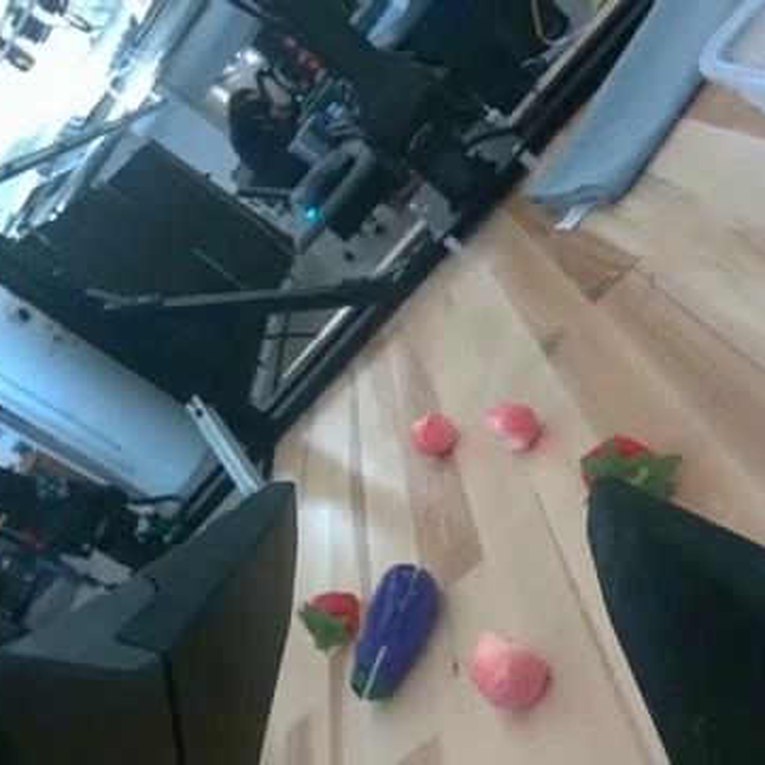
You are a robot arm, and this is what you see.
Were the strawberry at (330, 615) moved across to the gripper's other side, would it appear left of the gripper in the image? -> No.
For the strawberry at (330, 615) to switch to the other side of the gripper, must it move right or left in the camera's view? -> Right.
